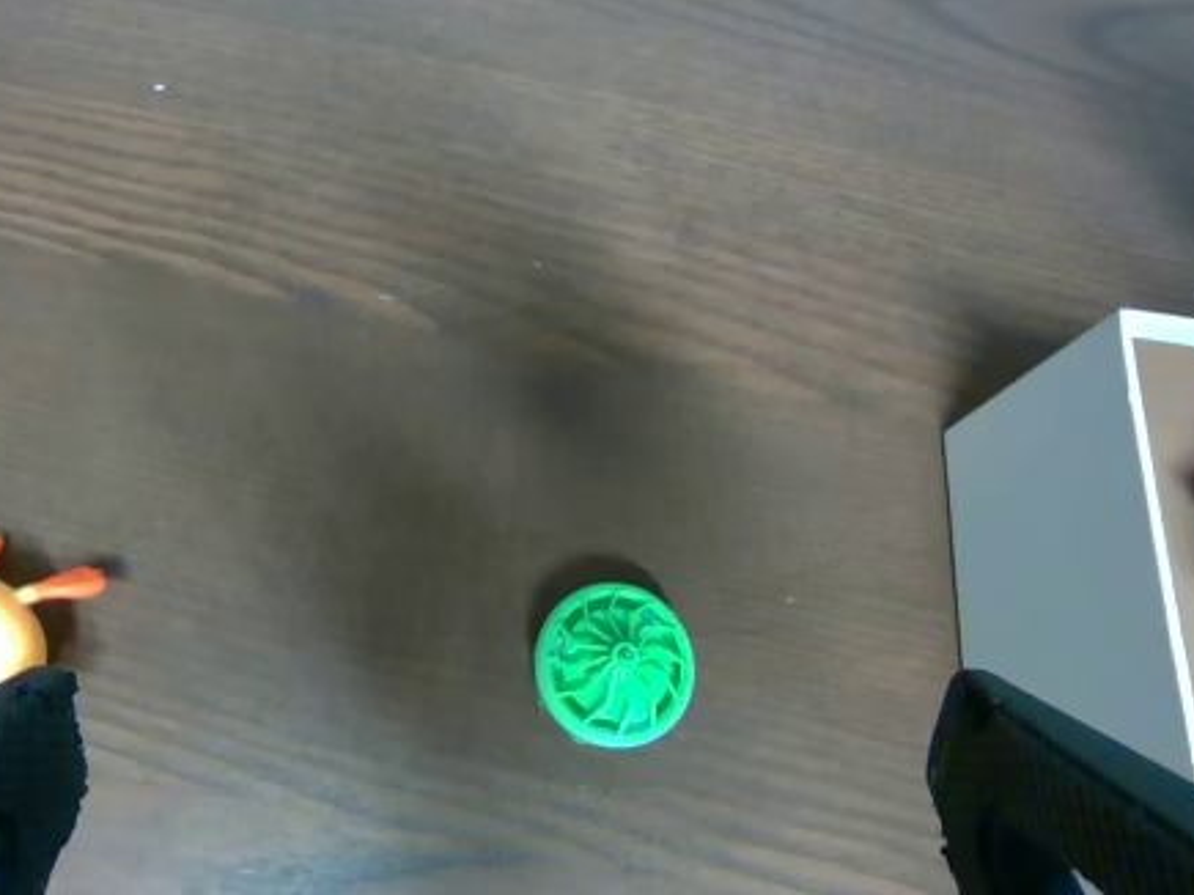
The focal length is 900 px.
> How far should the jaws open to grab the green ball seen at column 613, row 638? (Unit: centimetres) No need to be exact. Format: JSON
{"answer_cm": 5}
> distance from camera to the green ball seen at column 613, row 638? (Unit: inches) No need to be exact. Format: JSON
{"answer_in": 11}
